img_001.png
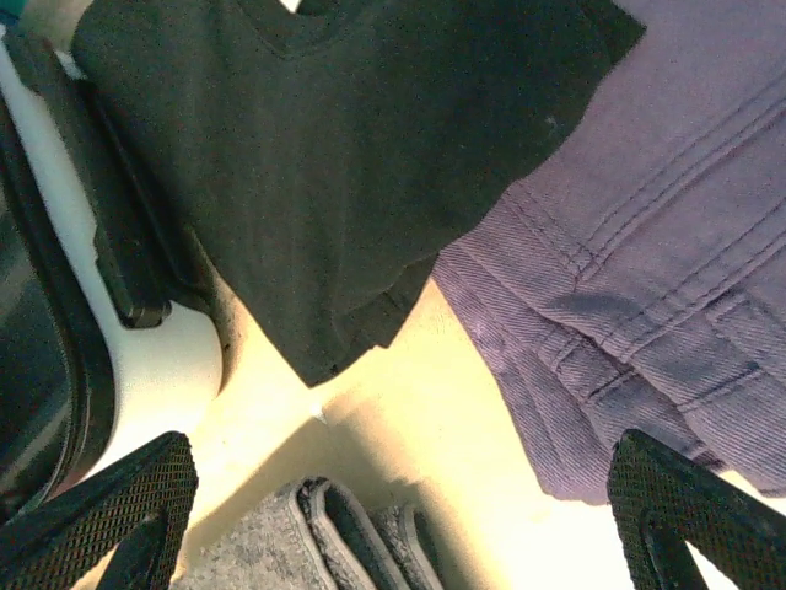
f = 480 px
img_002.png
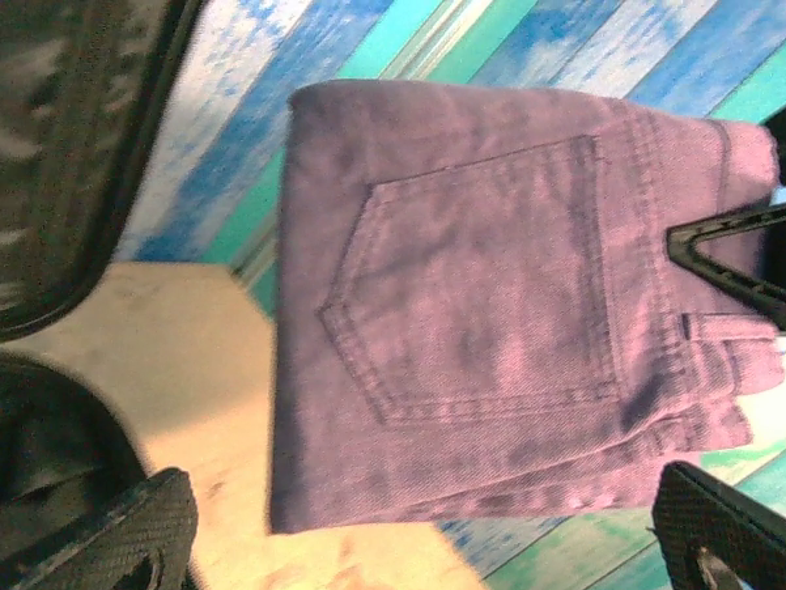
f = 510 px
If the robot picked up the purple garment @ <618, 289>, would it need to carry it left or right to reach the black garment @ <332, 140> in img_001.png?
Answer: left
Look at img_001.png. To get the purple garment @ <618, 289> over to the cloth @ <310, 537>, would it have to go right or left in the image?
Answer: left
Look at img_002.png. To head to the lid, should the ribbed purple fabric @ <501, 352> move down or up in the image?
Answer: up
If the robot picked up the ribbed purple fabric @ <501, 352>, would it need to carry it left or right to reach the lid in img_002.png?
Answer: left
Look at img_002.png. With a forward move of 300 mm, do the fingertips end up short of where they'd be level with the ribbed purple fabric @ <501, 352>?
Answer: no
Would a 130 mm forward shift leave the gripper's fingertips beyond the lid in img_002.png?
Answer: no
